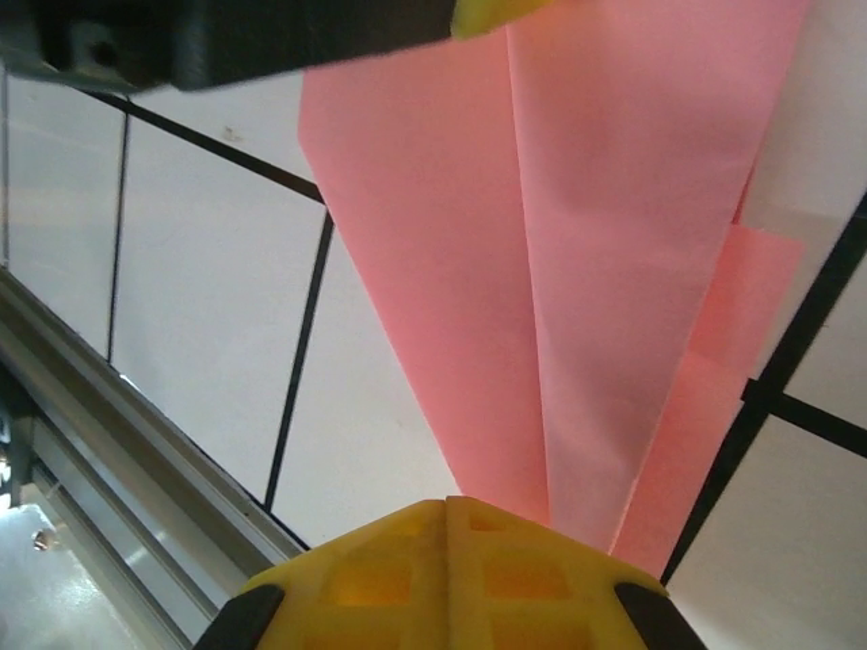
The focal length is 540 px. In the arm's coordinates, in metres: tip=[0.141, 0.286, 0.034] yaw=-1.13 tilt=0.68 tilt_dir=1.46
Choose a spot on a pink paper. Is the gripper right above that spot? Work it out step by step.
Pink paper: at (756, 264)
Going straight down, the gripper lands at: (516, 474)
Error right in the image ≈ 0.042 m
Error up in the image ≈ 0.045 m
Image right, in the arm's axes = (cos(yaw), sin(yaw)) = (cos(-1.13), sin(-1.13)) = (0.427, -0.904)
Image up, in the arm's axes = (-sin(yaw), cos(yaw)) = (0.904, 0.427)
Move = error right * image right + error up * image up = 0.042 * (0.427, -0.904) + 0.045 * (0.904, 0.427) = (0.059, -0.019) m
Target = tip + move = (0.141, 0.286) + (0.059, -0.019) = (0.200, 0.267) m
Length of the move = sqrt(0.059^2 + (-0.019)^2) = 0.062 m
Lined up (within 0.02 m)? 0.062 >= 0.02, so no
